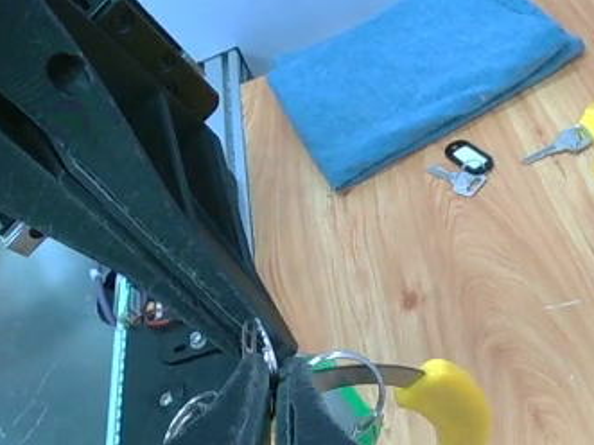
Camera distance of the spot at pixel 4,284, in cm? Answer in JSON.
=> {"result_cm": 69.0}
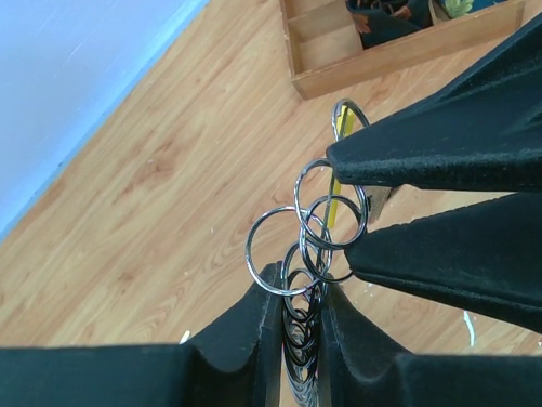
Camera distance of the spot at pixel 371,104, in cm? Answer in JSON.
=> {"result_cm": 51.1}
